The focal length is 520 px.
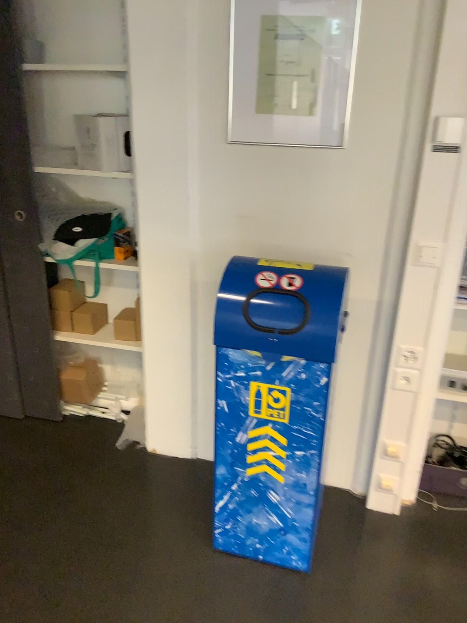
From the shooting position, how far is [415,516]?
6.94ft

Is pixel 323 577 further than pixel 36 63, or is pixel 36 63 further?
pixel 36 63

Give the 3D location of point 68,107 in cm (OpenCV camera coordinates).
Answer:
(-73, -88, 231)

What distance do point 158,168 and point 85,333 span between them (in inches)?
38.9

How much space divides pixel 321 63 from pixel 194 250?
80 cm

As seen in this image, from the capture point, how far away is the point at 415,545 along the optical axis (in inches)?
77.8

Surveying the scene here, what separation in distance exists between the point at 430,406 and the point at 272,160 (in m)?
1.13

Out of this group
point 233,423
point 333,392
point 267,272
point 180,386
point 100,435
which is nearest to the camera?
point 267,272

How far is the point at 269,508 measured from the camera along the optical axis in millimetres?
1782

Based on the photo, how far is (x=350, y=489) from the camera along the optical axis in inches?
86.9

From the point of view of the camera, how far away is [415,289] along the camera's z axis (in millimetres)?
1790

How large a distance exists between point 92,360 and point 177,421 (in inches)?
26.9

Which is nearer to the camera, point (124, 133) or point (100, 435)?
point (124, 133)

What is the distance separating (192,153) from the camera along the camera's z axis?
1.89m

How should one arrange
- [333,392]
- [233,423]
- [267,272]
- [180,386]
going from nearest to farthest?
[267,272]
[233,423]
[333,392]
[180,386]

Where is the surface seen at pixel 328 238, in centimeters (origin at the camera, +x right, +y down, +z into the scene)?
(35, -24, 188)

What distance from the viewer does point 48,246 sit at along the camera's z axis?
2.34 meters

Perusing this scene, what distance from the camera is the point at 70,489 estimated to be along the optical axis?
2191 mm

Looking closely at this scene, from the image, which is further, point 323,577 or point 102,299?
point 102,299

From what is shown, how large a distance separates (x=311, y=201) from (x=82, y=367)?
4.96ft

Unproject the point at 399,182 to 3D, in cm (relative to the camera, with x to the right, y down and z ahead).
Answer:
(56, -41, 175)

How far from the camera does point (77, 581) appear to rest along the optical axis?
1.78 metres

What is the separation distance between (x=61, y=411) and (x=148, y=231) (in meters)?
1.20
